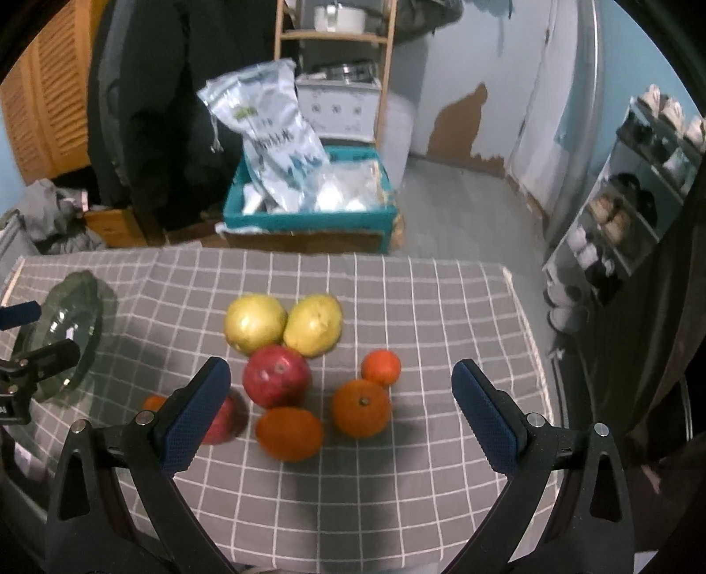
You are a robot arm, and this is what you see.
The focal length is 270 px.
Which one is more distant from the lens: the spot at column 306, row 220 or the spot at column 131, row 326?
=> The spot at column 306, row 220.
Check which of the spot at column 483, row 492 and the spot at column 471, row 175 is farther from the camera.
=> The spot at column 471, row 175.
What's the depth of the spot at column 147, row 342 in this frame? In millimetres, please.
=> 291 mm.
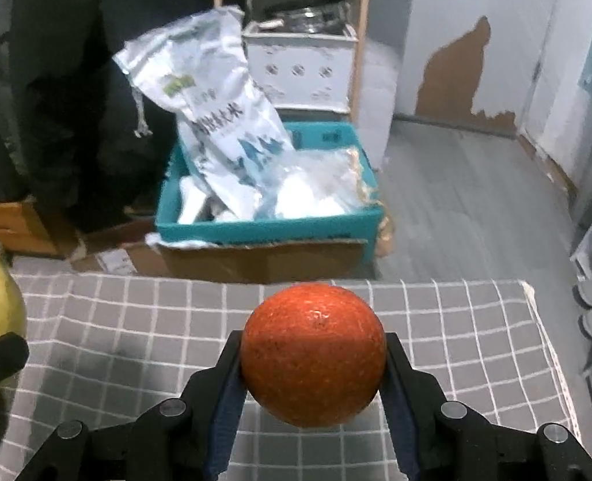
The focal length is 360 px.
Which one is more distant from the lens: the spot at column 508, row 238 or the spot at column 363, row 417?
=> The spot at column 508, row 238.
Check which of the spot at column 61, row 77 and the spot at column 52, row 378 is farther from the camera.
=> The spot at column 61, row 77.
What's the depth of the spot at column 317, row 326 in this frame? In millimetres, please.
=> 92 mm.
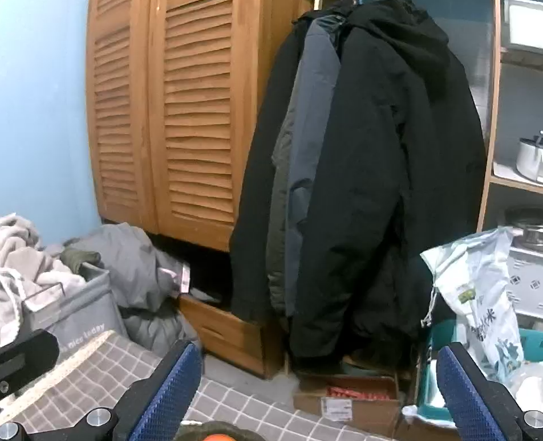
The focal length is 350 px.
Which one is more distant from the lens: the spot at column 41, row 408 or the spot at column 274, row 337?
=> The spot at column 274, row 337.
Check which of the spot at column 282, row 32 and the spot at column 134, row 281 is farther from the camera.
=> The spot at column 134, row 281.
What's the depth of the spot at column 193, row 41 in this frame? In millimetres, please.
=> 801 mm.
